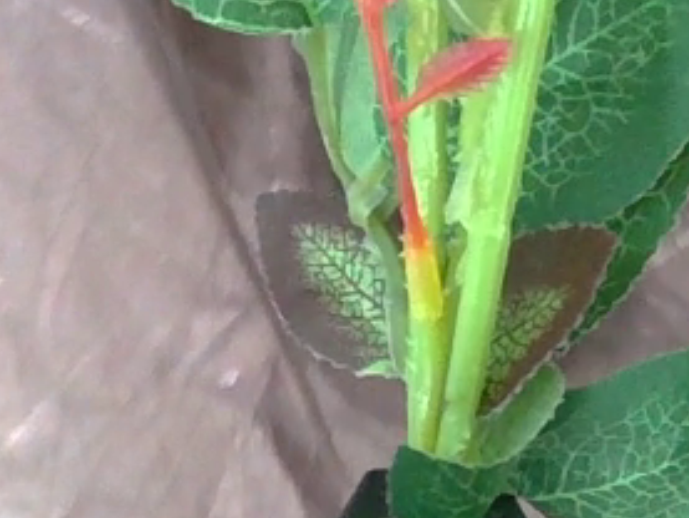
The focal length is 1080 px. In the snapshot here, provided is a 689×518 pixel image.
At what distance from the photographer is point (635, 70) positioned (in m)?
0.109

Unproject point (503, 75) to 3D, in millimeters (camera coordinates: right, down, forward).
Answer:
(14, -16, 97)

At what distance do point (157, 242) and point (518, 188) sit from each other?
0.237ft

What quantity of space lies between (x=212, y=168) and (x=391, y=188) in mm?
45

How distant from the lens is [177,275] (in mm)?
161

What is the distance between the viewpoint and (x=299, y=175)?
0.152 m

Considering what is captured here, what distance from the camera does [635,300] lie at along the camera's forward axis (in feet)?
0.497

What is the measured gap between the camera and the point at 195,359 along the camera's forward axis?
0.547 feet

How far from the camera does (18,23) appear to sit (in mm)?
149

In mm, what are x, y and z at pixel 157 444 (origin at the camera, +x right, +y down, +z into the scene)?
(-29, 30, 174)

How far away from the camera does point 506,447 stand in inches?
4.38

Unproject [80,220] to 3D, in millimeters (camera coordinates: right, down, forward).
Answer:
(-37, -5, 160)

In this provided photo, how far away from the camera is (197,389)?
0.554 ft

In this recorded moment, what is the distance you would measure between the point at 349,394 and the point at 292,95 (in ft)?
0.152

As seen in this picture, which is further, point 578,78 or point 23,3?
point 23,3

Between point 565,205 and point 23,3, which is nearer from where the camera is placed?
point 565,205

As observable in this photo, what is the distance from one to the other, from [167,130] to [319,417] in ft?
0.160

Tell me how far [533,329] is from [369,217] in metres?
0.022

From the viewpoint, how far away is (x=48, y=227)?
16.1cm

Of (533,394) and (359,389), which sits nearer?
(533,394)

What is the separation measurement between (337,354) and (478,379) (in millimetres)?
24
